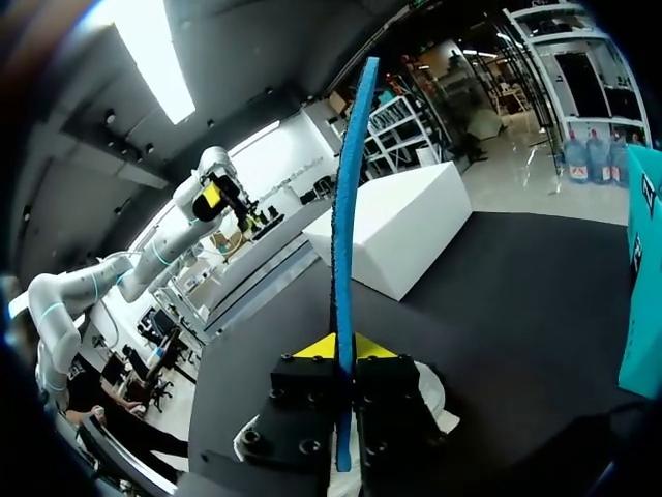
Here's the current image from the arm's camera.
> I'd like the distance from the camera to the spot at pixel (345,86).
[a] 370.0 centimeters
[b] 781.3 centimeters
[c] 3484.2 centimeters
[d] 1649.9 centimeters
a
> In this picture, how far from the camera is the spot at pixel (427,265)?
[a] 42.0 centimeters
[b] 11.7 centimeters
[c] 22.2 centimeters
a
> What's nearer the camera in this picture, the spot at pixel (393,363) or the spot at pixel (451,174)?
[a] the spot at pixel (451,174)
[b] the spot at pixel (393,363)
b
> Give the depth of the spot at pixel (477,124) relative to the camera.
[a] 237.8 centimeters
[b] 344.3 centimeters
b
